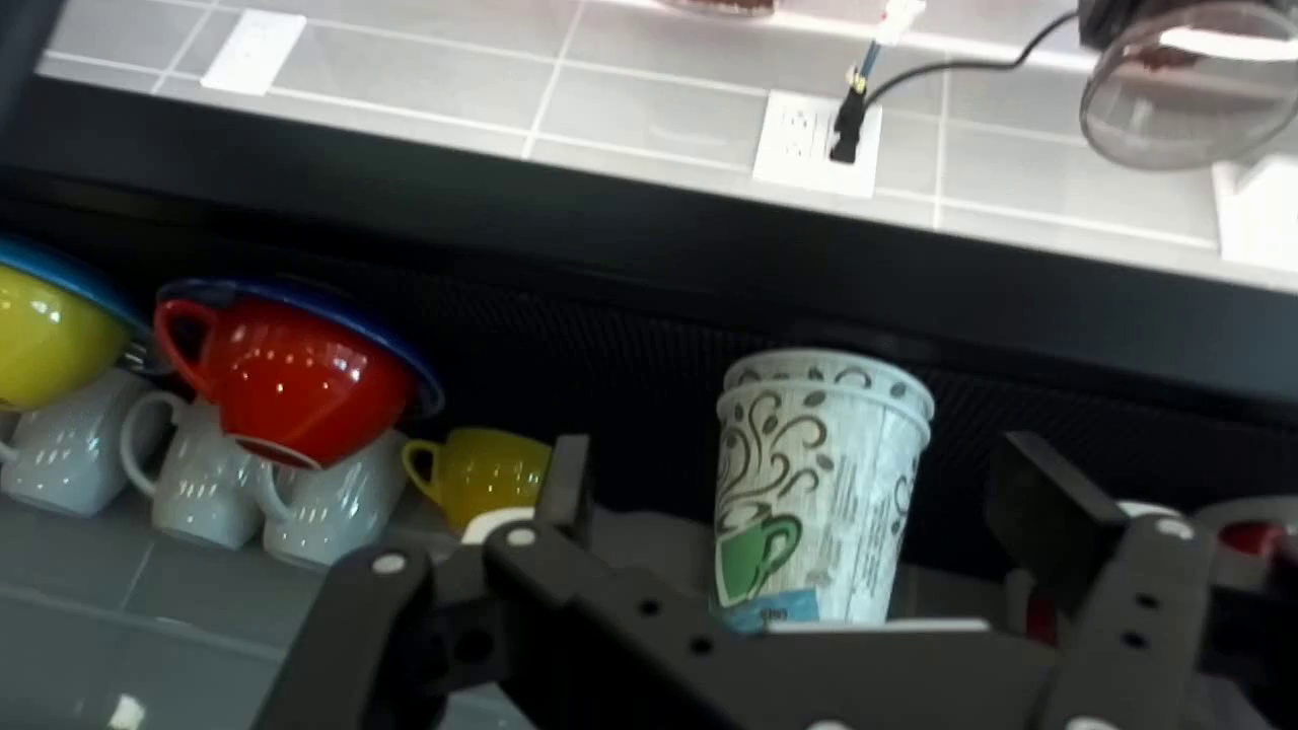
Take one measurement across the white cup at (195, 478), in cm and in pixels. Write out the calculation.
Physical size ≈ 12.2 cm
Edge pixels: (131, 407), (250, 538)
Apparent size = √((250 - 131)² + (538 - 407)²) = 177 px
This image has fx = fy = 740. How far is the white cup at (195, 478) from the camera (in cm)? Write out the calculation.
Distance from the camera = focal length · physical size / apparent size = 740 · 12.2 / 177 = 51.0 cm
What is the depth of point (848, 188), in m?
0.713
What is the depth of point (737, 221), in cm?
27.6
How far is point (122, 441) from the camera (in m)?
0.506
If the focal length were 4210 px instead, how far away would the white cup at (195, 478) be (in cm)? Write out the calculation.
Distance from the camera = focal length · physical size / apparent size = 4210 · 12.2 / 177 = 290.2 cm
